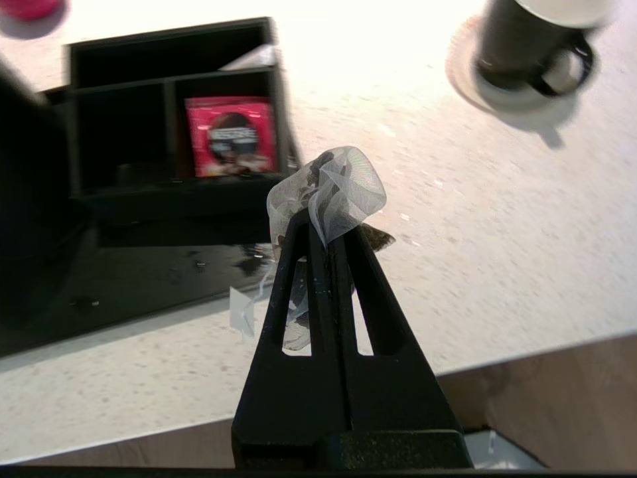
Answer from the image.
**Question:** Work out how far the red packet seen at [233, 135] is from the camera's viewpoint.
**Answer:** 0.340 m.

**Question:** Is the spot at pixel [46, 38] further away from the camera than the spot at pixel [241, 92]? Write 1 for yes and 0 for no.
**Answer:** 1

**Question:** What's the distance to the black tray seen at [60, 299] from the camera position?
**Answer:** 0.353 m.

